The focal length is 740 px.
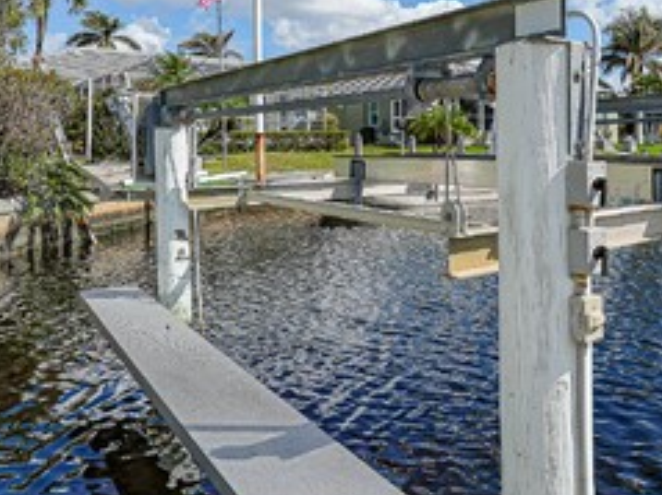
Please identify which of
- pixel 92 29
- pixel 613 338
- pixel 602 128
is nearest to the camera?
pixel 613 338

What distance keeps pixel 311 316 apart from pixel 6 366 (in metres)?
4.04

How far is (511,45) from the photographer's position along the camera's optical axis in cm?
325

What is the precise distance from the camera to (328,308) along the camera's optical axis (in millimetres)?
13191

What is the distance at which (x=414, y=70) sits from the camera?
4.41 m

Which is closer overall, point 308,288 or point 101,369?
point 101,369

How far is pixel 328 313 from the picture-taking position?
504 inches

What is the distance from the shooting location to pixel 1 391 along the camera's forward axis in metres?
10.1

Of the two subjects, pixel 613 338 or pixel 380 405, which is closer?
pixel 380 405

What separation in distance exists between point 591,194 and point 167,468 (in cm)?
537

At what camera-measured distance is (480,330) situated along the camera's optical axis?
10999 mm

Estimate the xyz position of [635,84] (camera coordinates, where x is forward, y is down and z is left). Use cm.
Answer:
(4909, -1159, -2184)

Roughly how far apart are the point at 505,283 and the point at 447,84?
5.63 feet

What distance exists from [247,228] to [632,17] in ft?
141

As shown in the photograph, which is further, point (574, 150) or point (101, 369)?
point (101, 369)

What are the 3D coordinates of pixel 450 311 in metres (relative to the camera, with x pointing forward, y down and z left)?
(12.26, 1.02, -2.03)

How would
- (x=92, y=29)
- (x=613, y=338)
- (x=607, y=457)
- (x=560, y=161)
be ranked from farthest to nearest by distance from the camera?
(x=92, y=29), (x=613, y=338), (x=607, y=457), (x=560, y=161)

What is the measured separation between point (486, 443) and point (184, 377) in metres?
2.80

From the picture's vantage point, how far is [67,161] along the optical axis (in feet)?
67.6

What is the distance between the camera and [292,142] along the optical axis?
152 ft

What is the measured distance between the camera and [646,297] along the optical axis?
40.7 ft

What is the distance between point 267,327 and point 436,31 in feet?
28.6

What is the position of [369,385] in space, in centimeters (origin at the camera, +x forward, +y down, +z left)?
(925, 160, -57)
